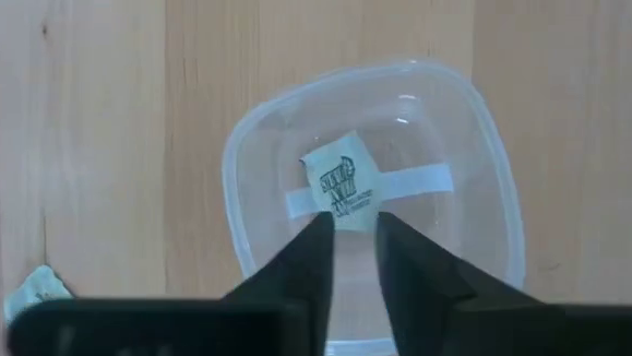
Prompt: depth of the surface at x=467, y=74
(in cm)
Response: Depth: 15.1 centimeters.

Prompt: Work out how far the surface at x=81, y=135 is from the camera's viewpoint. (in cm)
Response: 17.8 centimeters from the camera.

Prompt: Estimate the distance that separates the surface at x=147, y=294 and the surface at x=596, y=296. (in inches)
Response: Estimated: 8.3 inches.

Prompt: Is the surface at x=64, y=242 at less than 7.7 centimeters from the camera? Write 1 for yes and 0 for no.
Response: 0

